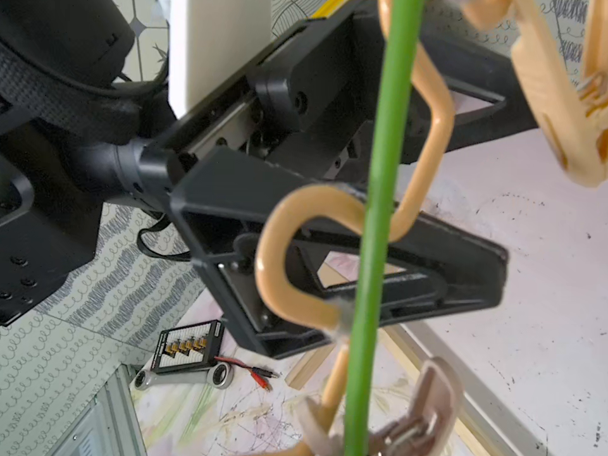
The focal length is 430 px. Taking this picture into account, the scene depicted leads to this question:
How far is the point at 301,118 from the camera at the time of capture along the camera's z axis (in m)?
0.150

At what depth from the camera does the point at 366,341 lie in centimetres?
7.5

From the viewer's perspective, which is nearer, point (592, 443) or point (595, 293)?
point (592, 443)

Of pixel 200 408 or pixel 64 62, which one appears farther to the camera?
pixel 200 408

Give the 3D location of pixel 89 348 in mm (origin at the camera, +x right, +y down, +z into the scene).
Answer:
(-373, 201, 785)

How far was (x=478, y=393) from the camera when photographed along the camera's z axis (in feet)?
1.345

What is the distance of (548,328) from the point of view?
396 millimetres

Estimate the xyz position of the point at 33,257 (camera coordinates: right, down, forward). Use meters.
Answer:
(-0.120, 0.013, 0.205)

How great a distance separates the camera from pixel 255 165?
116mm

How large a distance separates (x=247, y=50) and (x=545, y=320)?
1.273 feet

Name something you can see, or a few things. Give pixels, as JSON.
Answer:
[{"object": "pale grey peg", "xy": [417, 431]}]

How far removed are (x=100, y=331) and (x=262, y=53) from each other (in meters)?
0.741

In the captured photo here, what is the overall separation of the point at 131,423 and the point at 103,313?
0.180m

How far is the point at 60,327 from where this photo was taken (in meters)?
0.742

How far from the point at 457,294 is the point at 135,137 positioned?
141mm

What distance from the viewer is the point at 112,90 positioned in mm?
176

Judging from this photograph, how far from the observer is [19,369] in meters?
0.741

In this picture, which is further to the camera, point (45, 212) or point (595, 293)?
point (595, 293)
